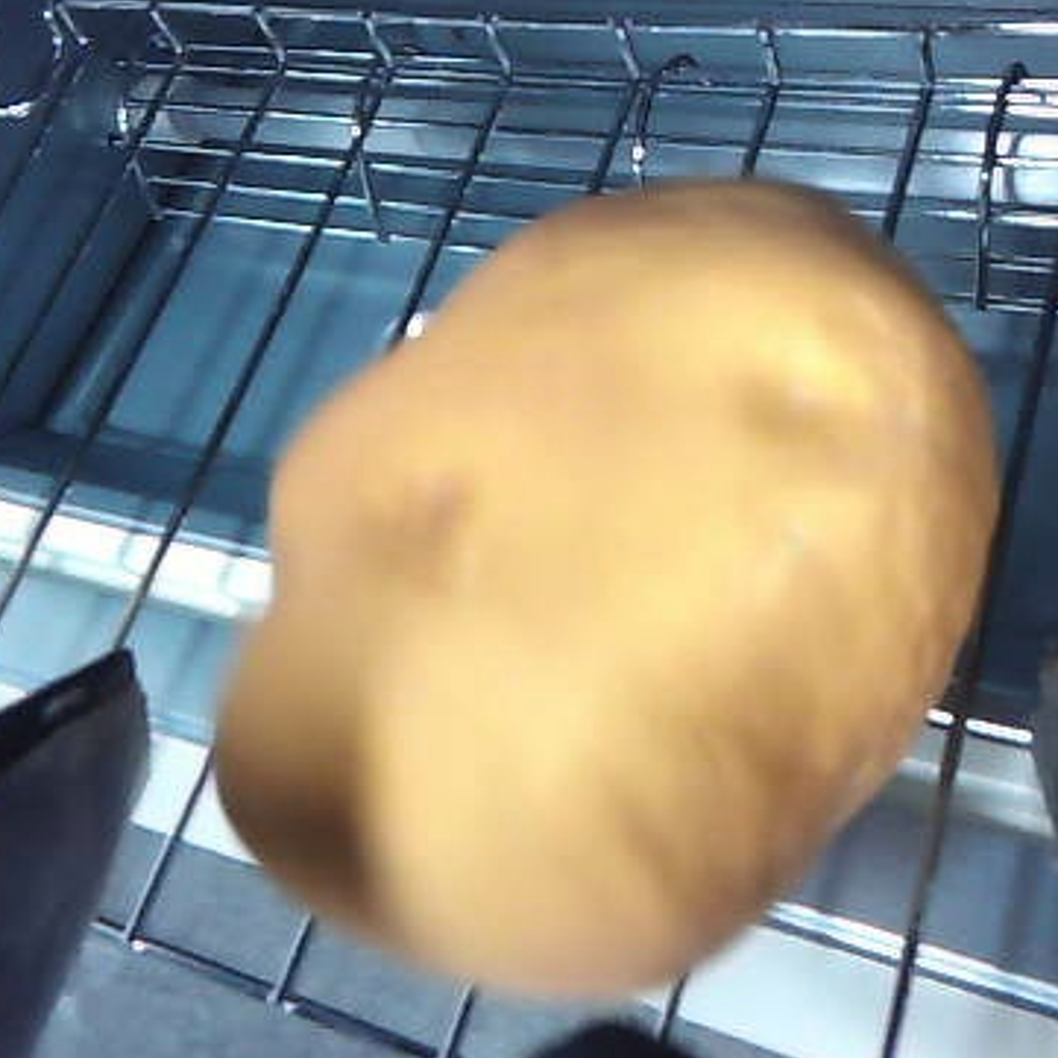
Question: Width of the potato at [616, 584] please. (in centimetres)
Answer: 7.1 centimetres

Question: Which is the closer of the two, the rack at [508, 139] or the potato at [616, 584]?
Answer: The potato

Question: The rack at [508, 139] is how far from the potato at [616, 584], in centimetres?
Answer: 19.4 centimetres

